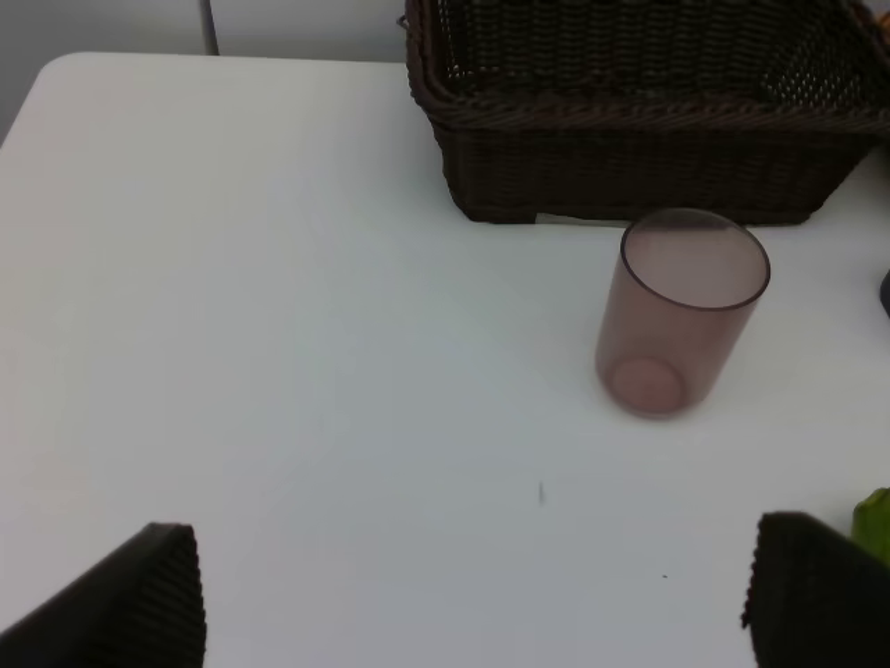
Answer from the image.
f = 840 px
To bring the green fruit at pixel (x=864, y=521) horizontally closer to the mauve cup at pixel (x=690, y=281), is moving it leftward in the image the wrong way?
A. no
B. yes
A

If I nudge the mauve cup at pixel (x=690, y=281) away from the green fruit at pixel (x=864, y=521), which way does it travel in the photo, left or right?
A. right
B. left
B

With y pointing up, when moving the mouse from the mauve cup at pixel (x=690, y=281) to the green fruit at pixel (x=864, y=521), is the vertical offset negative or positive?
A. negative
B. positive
A

